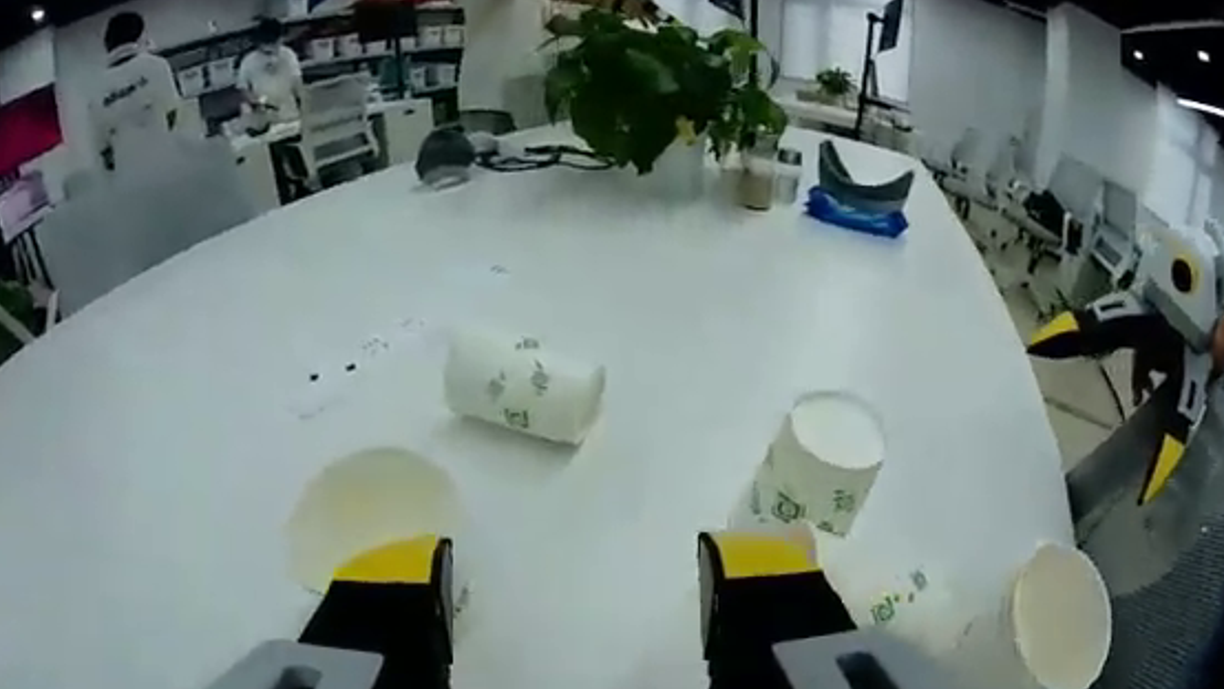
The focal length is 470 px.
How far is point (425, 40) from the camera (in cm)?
482.9
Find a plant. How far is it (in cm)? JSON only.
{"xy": [639, 89], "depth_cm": 58.8}
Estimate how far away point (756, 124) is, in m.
0.628
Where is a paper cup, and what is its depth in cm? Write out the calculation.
Location: (507, 380)
Edge pixels: (510, 426), (534, 341)
Span in the image = √((534 − 510)² + (426 − 341)²) = 88 px
Actual span ≈ 5.4 cm
Depth = focal length × actual span / span in the image = 470 × 5.4 / 88 = 28.8 cm
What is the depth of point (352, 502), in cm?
15.9
